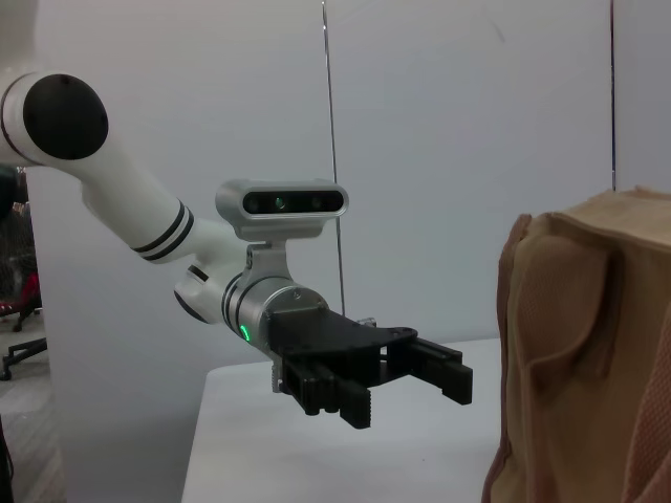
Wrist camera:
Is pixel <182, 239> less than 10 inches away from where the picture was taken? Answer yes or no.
No
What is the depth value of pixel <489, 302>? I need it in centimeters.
90
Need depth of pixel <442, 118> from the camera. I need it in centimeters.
86
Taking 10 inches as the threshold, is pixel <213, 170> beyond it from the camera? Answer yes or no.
Yes
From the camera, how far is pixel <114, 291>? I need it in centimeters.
83
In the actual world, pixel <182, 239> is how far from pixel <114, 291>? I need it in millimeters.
355
